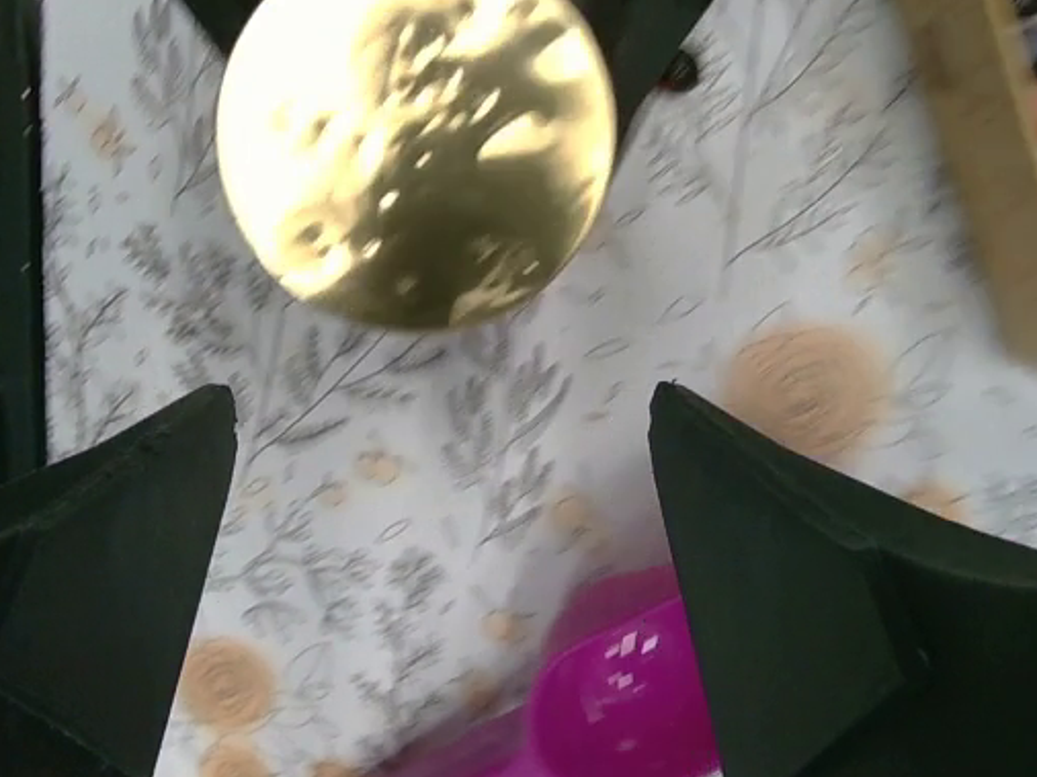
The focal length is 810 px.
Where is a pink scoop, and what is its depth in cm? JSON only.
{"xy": [615, 710], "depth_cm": 23.7}
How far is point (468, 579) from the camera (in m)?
0.265
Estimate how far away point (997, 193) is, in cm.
19.1
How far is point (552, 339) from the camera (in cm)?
24.0
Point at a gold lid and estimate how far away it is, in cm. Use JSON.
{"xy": [419, 117], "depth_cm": 16.2}
